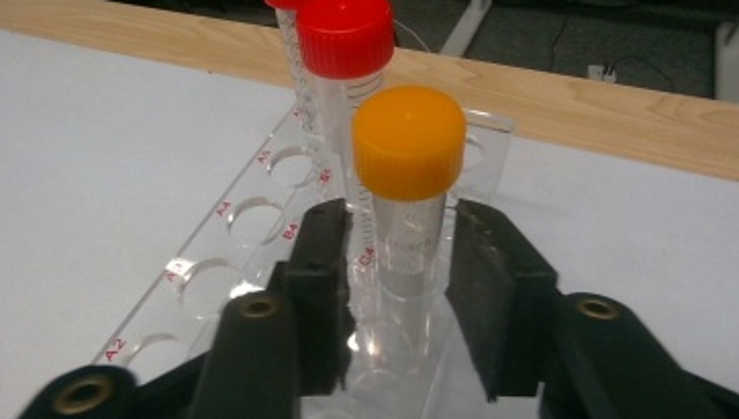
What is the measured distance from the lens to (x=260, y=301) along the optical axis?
0.071 metres

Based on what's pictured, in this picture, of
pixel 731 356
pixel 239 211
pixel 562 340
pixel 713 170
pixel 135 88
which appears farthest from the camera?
pixel 135 88

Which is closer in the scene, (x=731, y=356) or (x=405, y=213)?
(x=405, y=213)

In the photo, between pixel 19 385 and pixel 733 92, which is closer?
pixel 19 385

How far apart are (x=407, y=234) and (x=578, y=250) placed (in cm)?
15.7

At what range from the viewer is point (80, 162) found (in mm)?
256

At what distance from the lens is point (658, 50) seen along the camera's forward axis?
54.54 inches

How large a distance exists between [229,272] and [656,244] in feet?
0.621

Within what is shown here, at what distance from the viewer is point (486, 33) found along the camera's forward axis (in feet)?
4.901

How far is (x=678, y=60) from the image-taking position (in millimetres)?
1345

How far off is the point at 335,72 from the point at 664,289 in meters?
0.175

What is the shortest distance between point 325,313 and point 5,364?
18.5 cm

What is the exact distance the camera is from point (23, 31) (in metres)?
0.402

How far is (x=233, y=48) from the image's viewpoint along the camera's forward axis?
0.365 m

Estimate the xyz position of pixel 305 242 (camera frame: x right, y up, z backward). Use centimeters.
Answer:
(-1.2, -0.6, -8.3)

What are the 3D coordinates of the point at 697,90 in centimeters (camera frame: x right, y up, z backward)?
(90.8, 32.8, -125.2)

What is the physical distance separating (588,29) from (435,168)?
1.677 m

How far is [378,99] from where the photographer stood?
8.3 centimetres

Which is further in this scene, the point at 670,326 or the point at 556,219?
the point at 556,219

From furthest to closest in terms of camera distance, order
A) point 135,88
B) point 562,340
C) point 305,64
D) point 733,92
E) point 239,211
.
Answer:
point 733,92 > point 135,88 > point 239,211 > point 305,64 > point 562,340

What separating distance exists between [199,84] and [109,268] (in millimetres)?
147

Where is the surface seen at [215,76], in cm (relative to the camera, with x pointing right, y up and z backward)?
(-10.7, 9.2, -30.5)

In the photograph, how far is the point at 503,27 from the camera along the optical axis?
4.965 ft
